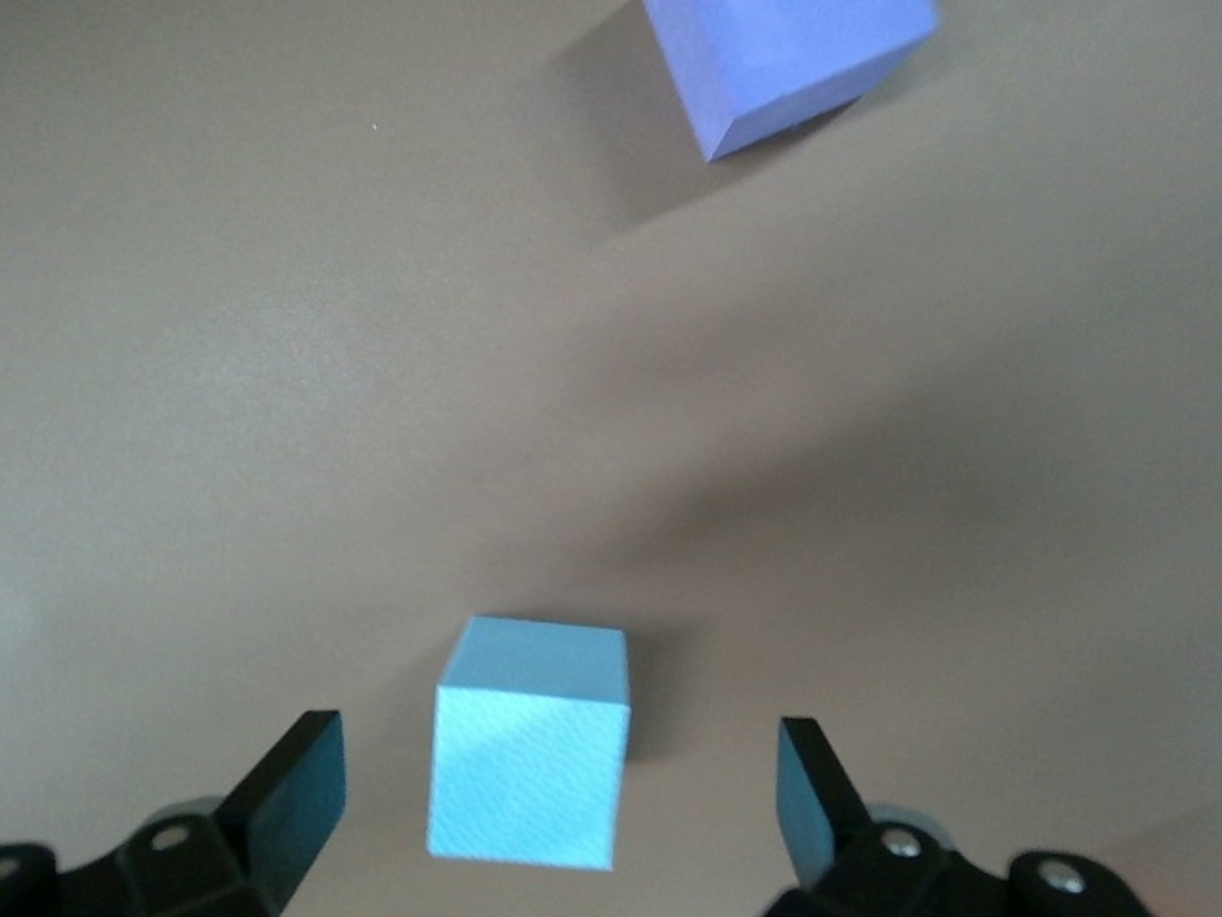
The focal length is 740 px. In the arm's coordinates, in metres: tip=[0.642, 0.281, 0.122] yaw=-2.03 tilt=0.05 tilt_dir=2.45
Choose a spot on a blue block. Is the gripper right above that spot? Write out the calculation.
Blue block: pixel (531, 696)
Going straight down, the gripper lands at: (588, 564)
Gap right in the picture ≈ -0.016 m
Gap up in the picture ≈ -0.022 m
Picture right, in the arm's axes = (cos(yaw), sin(yaw)) = (cos(-2.03), sin(-2.03)) = (-0.443, -0.896)
Picture up, in the arm's axes = (-sin(yaw), cos(yaw)) = (0.896, -0.443)
Move = gap right · picture right + gap up · picture up = -0.016 · (-0.443, -0.896) + (-0.022) · (0.896, -0.443) = (-0.013, 0.024) m
Goal = tip + move = (0.642, 0.281) + (-0.013, 0.024) = (0.629, 0.305) m
Distance to move = √((-0.013)² + 0.024²) = 0.027 m
Lined up (within 0.02 m)? 0.027 ≥ 0.02, so no
